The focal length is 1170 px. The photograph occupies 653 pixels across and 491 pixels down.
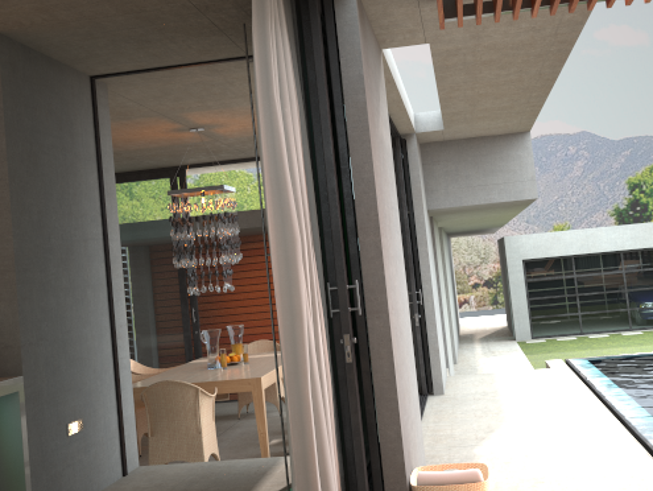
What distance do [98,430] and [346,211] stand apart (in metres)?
2.67

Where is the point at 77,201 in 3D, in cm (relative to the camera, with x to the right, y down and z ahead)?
(-174, -31, 803)

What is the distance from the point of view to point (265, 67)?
586 cm

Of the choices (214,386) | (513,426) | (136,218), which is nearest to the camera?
(214,386)

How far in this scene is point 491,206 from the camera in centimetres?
1723

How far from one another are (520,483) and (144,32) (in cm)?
424

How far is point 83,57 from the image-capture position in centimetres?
786

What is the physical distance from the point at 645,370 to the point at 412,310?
127 inches

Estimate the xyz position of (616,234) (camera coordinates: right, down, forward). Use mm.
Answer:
(7605, -327, 31307)

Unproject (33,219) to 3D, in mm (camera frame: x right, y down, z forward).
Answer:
(-1822, -158, 7161)

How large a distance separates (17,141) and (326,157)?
1983mm

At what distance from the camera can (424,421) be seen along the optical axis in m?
12.4

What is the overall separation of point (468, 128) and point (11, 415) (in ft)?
30.5

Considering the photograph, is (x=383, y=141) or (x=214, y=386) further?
(x=214, y=386)

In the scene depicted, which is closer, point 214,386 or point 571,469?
point 571,469

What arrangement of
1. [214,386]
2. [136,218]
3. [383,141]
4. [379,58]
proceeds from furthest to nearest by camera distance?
[136,218], [214,386], [379,58], [383,141]

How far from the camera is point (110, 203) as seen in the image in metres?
8.79

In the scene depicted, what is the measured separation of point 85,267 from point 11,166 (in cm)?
138

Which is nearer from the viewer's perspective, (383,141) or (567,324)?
(383,141)

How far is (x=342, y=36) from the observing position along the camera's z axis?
6.58 m

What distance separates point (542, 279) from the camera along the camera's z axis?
3163 centimetres

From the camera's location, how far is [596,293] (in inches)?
1239

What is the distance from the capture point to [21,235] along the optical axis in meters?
6.94
